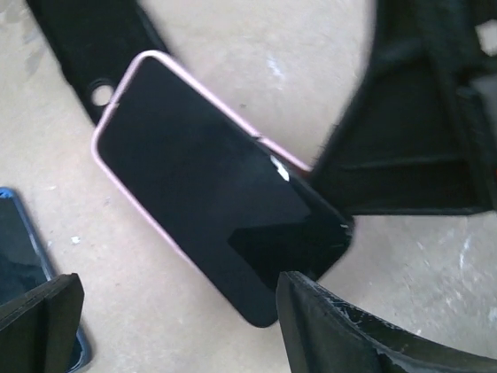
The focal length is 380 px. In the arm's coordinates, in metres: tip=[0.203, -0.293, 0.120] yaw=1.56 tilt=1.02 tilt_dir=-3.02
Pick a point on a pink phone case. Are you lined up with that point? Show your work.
Pink phone case: pixel (151, 53)
Going straight down, the gripper lands at: (205, 281)
Offset right in the picture ≈ -0.024 m
Offset up in the picture ≈ 0.117 m
Picture right, in the arm's axes = (cos(yaw), sin(yaw)) = (cos(1.56), sin(1.56)) = (0.011, 1.000)
Picture up, in the arm's axes = (-sin(yaw), cos(yaw)) = (-1.000, 0.011)
Move = offset right * picture right + offset up * picture up = -0.024 * (0.011, 1.000) + 0.117 * (-1.000, 0.011) = (-0.117, -0.023) m
Goal = tip + move = (0.203, -0.293) + (-0.117, -0.023) = (0.086, -0.316) m
Distance to move = sqrt((-0.117)^2 + (-0.023)^2) = 0.119 m
Lined up (within 0.02 m)? 0.119 >= 0.02, so no
